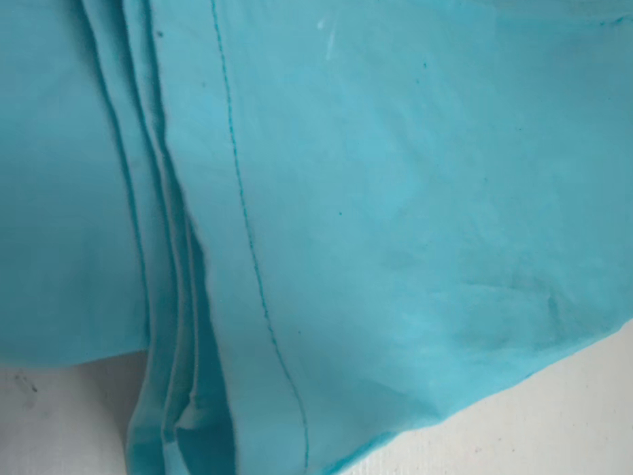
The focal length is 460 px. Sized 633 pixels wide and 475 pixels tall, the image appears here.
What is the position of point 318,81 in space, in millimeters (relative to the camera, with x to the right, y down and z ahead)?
(0, -47, 148)

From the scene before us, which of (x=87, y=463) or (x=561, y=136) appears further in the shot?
(x=561, y=136)

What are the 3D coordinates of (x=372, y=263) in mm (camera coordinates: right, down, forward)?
(18, 9, 161)

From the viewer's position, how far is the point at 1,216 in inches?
3.82

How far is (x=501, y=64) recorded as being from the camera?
0.23 m

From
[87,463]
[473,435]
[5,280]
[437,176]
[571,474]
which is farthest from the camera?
[571,474]

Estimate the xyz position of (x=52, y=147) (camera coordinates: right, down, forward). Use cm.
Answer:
(-6.3, -2.0, 10.2)

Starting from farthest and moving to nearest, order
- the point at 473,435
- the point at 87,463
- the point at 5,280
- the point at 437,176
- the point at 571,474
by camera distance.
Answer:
the point at 571,474, the point at 473,435, the point at 437,176, the point at 87,463, the point at 5,280

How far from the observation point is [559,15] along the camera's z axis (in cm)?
26.6

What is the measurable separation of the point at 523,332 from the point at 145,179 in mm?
192

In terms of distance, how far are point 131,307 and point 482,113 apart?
0.562ft

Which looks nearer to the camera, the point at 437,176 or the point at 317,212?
the point at 317,212

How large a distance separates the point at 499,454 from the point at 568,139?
16.7 cm

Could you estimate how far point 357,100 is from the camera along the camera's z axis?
160 mm

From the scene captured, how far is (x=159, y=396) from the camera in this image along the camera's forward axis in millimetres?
123

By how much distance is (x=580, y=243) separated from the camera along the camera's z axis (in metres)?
0.28

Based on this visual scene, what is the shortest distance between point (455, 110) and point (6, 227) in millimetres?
172

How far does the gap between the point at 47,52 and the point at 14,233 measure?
0.04 m

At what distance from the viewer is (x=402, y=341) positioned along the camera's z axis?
0.17 m

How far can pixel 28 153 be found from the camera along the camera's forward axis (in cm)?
9.9

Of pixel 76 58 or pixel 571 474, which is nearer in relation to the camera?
pixel 76 58

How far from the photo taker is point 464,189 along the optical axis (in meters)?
0.20

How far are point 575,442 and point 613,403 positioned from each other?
79mm
